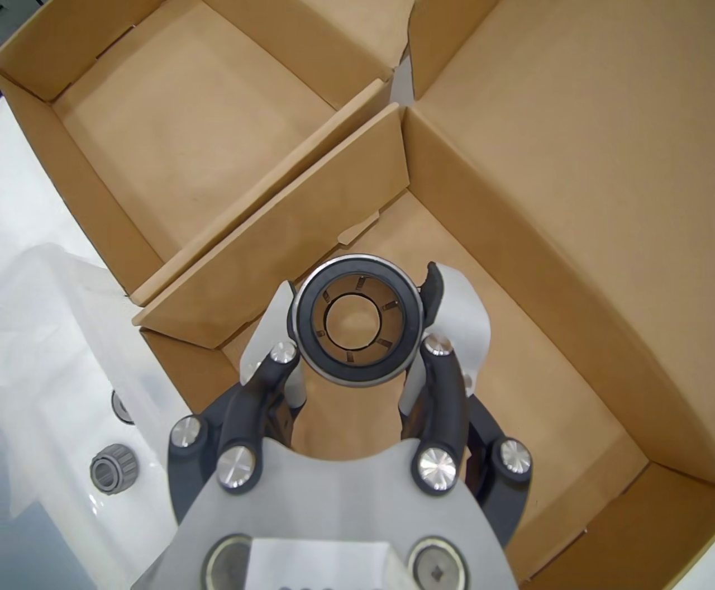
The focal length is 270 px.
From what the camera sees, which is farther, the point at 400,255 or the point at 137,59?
the point at 137,59

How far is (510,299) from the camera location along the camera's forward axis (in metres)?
0.197

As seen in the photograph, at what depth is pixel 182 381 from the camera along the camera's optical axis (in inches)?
5.99

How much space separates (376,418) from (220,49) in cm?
36.4

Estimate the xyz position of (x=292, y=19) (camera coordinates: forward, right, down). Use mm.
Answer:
(187, -42, -194)

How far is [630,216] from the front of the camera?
116 mm

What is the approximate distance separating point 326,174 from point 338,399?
15.9 cm

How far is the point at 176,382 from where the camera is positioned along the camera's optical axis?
0.485 ft

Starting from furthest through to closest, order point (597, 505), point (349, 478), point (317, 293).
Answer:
point (597, 505) > point (317, 293) > point (349, 478)

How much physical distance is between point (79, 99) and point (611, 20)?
1.444 feet

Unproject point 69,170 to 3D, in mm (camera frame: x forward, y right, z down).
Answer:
(205, -232, -92)

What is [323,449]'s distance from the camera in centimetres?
19.6

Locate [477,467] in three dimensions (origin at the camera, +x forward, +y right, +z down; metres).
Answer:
(0.069, 0.035, 0.050)

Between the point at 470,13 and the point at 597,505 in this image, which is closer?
the point at 470,13

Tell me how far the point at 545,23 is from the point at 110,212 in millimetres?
314

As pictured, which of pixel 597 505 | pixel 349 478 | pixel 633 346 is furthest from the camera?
pixel 597 505

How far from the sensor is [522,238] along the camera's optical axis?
147 mm

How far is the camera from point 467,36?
0.127 metres

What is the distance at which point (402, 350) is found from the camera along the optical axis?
9.8cm

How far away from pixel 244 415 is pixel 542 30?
19.8 cm

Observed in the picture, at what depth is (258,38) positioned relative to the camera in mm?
234

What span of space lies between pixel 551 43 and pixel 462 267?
0.136 m

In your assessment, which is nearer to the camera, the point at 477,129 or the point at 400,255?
the point at 477,129
